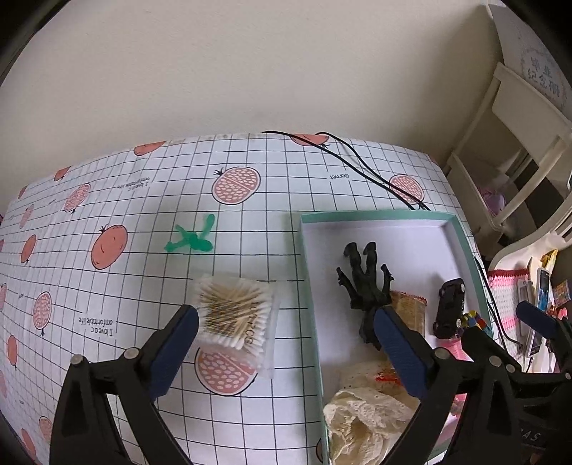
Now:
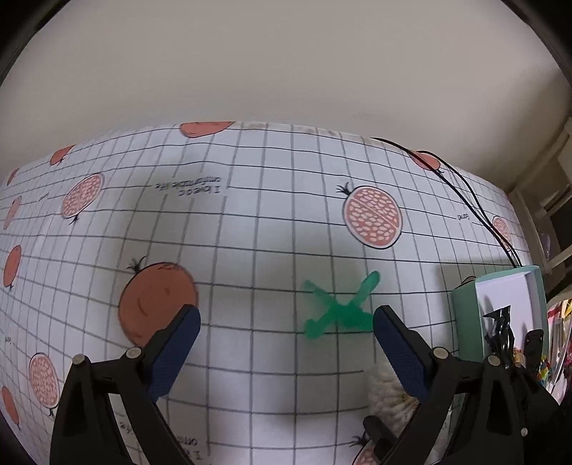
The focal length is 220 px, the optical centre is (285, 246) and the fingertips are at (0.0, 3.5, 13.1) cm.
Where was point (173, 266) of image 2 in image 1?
[119, 226]
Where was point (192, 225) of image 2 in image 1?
[131, 205]
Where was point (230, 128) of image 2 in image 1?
[162, 146]
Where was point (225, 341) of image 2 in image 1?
[134, 259]
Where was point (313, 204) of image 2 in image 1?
[195, 184]
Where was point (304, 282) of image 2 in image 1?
[177, 226]
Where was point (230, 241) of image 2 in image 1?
[147, 210]
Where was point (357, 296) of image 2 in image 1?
[203, 232]
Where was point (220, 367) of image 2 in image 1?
[129, 274]
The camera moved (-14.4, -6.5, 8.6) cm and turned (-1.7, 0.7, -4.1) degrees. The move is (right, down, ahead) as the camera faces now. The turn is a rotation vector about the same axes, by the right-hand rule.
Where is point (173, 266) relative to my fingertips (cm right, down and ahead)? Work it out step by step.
In image 1: (119, 226)
Lens distortion: too large to triangulate
Estimated depth ~ 14.9 cm
Right of the camera ~ -8.3 cm
Down from the camera ~ 1.5 cm
Offset = (right, down, depth) - fingertips = (-8.3, 1.5, 14.9) - (0.0, 3.5, 13.1) = (-8.3, -2.0, 1.8) cm
Between the fingers? no
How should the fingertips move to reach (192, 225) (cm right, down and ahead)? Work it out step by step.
In image 1: (131, 205)
Lens distortion: too large to triangulate
Estimated depth ~ 16.4 cm
Right of the camera ~ -7.4 cm
Down from the camera ~ -1.6 cm
Offset = (right, down, depth) - fingertips = (-7.4, -1.6, 16.4) - (0.0, 3.5, 13.1) = (-7.4, -5.1, 3.3) cm
Between the fingers? no
